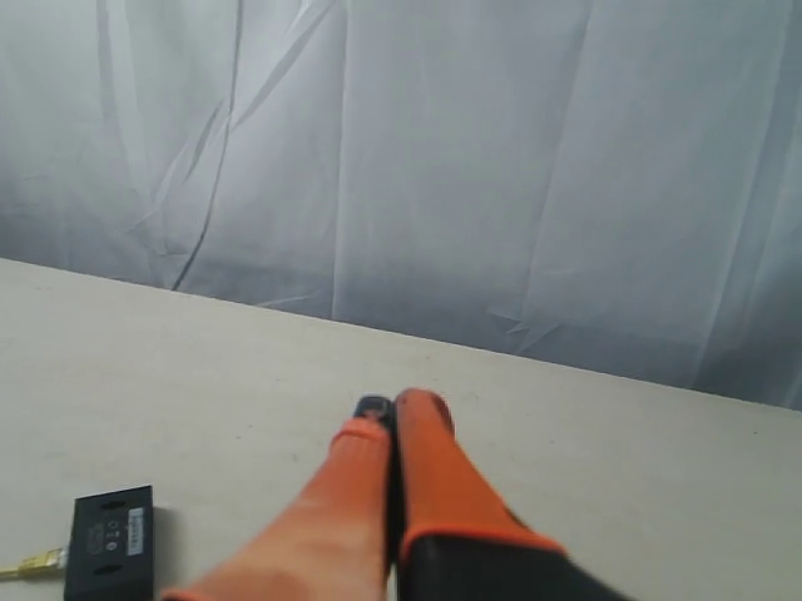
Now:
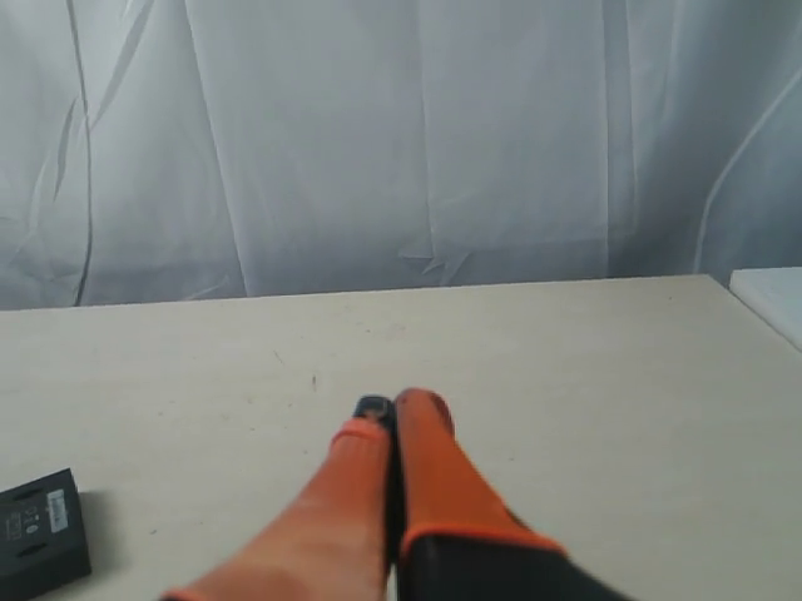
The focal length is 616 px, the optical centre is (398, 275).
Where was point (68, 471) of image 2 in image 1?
[149, 488]
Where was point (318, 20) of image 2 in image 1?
[465, 76]
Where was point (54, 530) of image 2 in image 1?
[130, 552]
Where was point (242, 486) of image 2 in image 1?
hidden
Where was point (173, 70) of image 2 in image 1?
[315, 94]
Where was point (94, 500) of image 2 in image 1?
[166, 520]
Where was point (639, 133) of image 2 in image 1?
[770, 253]
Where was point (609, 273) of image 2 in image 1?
[697, 384]
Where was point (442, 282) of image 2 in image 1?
[524, 345]
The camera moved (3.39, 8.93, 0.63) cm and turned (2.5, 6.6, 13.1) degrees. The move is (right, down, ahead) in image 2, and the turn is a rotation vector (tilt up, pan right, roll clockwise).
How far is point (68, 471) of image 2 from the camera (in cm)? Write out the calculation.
Same point in image 1: (149, 488)
Lens distortion: small
Corrected for the turn = (149, 488) rotated by (-2.5, -6.6, -13.1) degrees = (120, 594)
Shift in y = 594 - 471 = 123 px
Pixels from centre = 594 - 275 = 319 px
Depth = (focal length * move down - pixels from centre * move ahead) / shift = (616 * 8.93 - 319 * 0.63) / 123 = (5500.88 - 200.97) / 123 = 5299.91 / 123 = 43.1 cm
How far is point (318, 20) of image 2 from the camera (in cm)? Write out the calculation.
Same point in image 1: (465, 76)
Lens distortion: small
Corrected for the turn = (465, 76) rotated by (-2.5, -6.6, -13.1) degrees = (351, 104)
Shift in y = 104 - 20 = 84 px
Pixels from centre = 104 - 275 = -171 px
Depth = (focal length * move down - pixels from centre * move ahead) / shift = (616 * 8.93 - (-171) * 0.63) / 84 = (5500.88 - (-107.73)) / 84 = 5608.61 / 84 = 66.8 cm
